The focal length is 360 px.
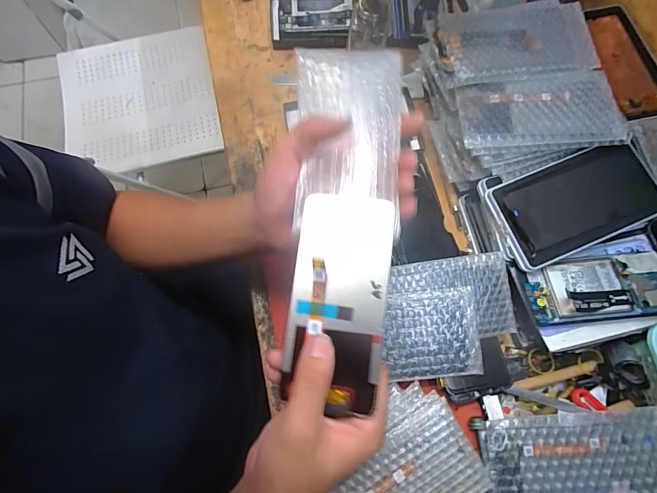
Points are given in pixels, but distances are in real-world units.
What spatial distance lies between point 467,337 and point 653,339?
0.580 feet

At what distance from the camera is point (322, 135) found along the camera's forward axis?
28.2cm

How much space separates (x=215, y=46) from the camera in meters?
0.548

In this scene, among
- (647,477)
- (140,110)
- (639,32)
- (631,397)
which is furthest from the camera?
(140,110)

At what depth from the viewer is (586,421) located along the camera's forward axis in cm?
37.2

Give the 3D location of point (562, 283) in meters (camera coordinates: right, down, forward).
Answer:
(0.255, 0.041, 0.398)

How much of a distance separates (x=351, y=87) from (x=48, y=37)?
145.9 centimetres

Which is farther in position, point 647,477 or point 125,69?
point 125,69

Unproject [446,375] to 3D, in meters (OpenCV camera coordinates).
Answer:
(0.125, 0.137, 0.387)

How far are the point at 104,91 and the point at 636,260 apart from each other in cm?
103.3

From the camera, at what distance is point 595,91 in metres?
0.410

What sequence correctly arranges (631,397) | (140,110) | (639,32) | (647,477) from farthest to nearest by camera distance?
(140,110) → (639,32) → (631,397) → (647,477)

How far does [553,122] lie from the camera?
0.403m

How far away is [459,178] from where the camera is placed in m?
0.453

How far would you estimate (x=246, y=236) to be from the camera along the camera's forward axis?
32.8 cm

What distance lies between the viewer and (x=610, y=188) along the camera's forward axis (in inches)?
16.15

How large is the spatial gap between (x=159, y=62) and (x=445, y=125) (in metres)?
0.746

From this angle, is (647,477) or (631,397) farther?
(631,397)

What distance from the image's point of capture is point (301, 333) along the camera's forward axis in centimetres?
27.1

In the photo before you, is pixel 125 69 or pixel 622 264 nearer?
pixel 622 264

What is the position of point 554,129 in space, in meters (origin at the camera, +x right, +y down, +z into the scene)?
(0.248, -0.129, 0.401)

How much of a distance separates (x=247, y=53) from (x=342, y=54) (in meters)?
0.286

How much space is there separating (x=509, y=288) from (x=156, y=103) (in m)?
0.836
